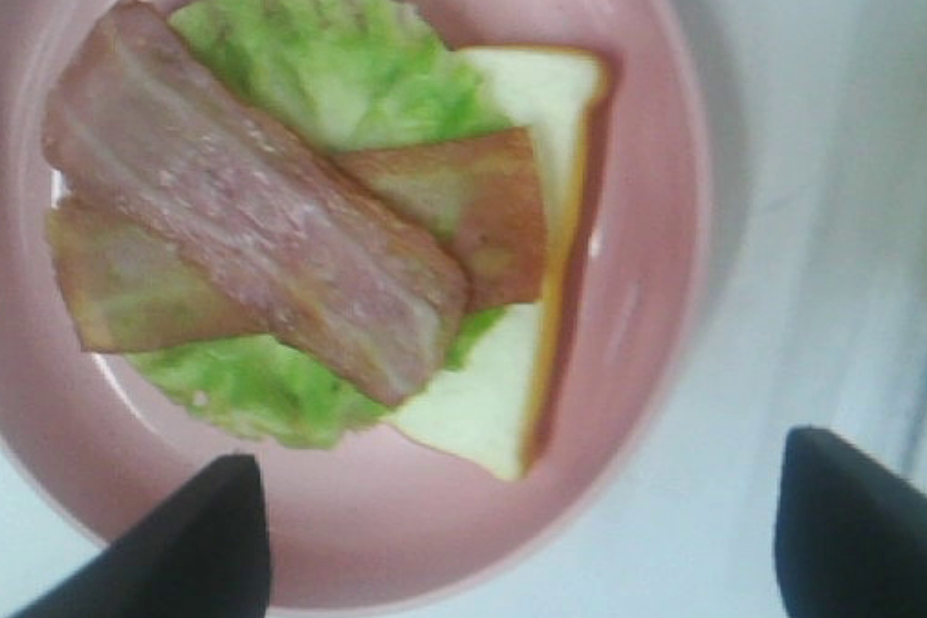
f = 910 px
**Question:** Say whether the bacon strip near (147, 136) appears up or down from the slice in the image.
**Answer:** up

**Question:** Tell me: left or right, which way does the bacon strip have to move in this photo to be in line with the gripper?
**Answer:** right

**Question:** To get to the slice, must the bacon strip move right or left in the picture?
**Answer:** right

